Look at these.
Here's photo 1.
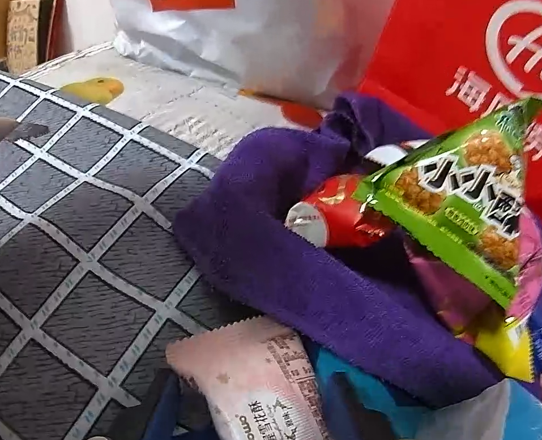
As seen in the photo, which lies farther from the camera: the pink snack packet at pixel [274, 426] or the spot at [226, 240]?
The spot at [226, 240], by depth.

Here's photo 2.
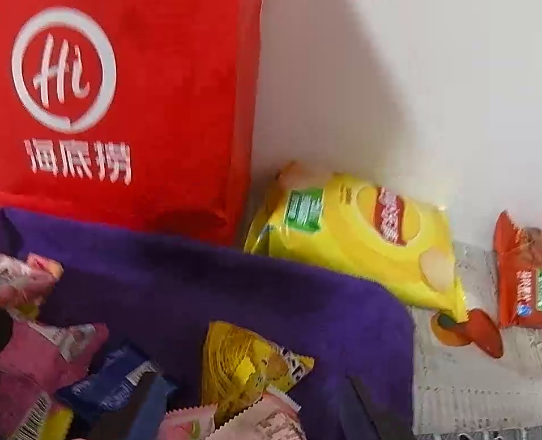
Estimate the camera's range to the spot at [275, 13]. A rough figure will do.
Its depth is about 24 centimetres.

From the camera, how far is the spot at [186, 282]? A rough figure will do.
Its depth is about 24 centimetres.

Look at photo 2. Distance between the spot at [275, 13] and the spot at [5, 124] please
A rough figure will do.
Around 22 centimetres.

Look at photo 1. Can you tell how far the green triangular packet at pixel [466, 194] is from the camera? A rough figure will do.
Maybe 11 centimetres.

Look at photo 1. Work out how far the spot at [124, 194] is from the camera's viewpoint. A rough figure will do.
About 16 centimetres.

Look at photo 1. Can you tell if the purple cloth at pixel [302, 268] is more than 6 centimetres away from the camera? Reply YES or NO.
YES

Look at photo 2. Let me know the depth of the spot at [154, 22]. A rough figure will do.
Estimated at 15 centimetres.

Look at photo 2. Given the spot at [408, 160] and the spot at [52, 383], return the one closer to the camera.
It's the spot at [52, 383].

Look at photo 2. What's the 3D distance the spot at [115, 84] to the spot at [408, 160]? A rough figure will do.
Estimated: 25 centimetres.

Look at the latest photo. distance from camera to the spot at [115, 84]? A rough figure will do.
18 centimetres or so.

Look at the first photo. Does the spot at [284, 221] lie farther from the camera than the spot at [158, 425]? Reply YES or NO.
YES

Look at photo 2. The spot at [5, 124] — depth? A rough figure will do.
The depth is 20 centimetres.

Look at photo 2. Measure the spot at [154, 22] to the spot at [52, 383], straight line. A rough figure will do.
Around 19 centimetres.

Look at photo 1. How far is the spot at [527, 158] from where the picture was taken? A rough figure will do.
23 centimetres.

